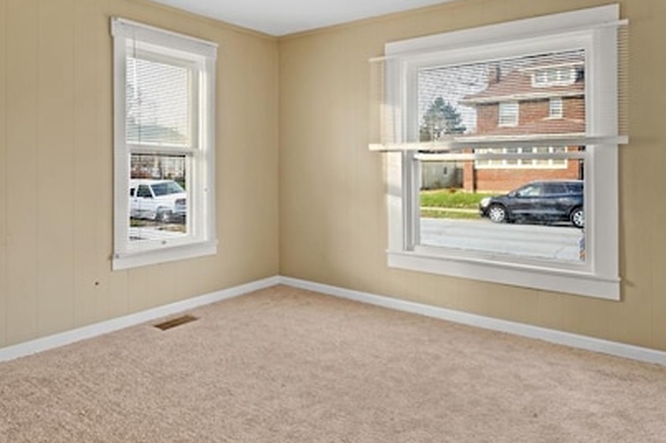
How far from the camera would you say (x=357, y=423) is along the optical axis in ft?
8.20

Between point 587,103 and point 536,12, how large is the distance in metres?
0.71

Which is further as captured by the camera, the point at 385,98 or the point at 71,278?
the point at 385,98

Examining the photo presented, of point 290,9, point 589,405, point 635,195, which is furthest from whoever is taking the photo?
point 290,9

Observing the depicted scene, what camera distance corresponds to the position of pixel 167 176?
4.12m

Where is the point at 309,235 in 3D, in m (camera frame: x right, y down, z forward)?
(-0.23, 0.12, 4.90)

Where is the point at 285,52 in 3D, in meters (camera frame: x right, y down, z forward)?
(-0.46, -1.62, 4.87)

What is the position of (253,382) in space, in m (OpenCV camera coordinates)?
(-0.44, 0.87, 2.90)

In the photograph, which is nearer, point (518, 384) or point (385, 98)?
point (518, 384)

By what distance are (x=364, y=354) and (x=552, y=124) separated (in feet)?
6.52

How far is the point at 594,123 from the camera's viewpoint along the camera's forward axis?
11.3 ft

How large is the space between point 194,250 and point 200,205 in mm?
391

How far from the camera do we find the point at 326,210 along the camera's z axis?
188 inches

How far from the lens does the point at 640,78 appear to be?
3.26 metres

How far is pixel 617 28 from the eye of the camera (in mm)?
3292

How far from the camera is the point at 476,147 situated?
12.9 feet

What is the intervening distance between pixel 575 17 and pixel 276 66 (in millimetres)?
2598

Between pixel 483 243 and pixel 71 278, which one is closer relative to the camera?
pixel 71 278

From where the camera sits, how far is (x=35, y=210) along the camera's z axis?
317 centimetres

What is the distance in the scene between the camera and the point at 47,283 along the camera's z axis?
328cm

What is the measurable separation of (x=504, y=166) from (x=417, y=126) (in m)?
0.76

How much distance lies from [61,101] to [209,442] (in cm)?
233

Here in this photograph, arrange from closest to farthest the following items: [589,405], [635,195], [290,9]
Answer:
[589,405], [635,195], [290,9]
